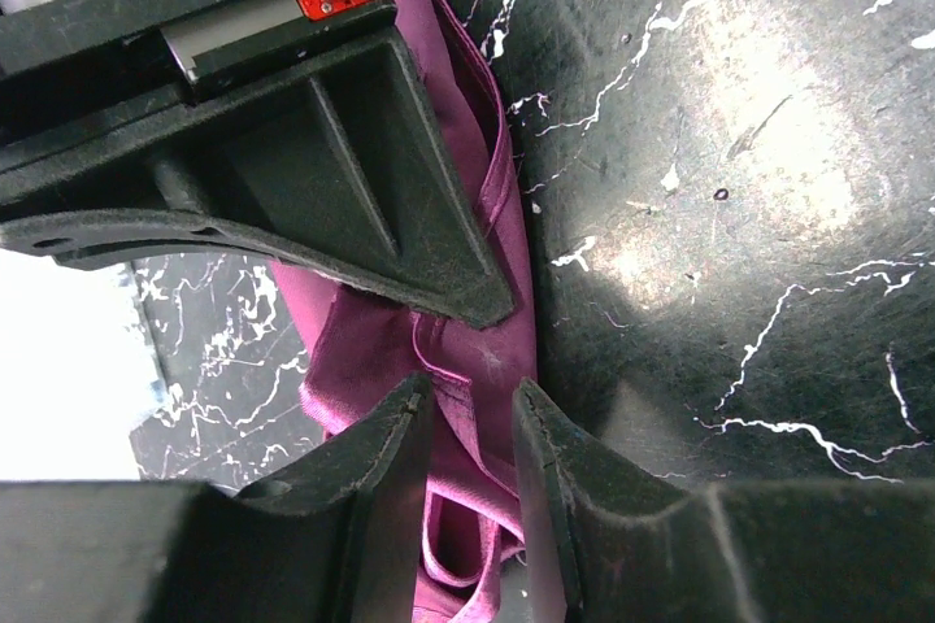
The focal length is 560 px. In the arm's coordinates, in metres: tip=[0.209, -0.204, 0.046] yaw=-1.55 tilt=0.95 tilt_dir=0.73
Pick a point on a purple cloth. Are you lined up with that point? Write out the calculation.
Purple cloth: at (377, 343)
Where the gripper would land, going straight down: (550, 355)
Offset right in the picture ≈ -0.023 m
Offset up in the picture ≈ 0.009 m
Picture right, in the arm's axes = (cos(yaw), sin(yaw)) = (cos(-1.55), sin(-1.55)) = (0.021, -1.000)
Picture up, in the arm's axes = (-sin(yaw), cos(yaw)) = (1.000, 0.021)
Move = offset right · picture right + offset up · picture up = -0.023 · (0.021, -1.000) + 0.009 · (1.000, 0.021) = (0.009, 0.023) m
Goal = tip + move = (0.209, -0.204) + (0.009, 0.023) = (0.218, -0.181) m
Length of the move = √(0.009² + 0.023²) = 0.025 m
Lined up (within 0.02 m)? 0.025 ≥ 0.02, so no
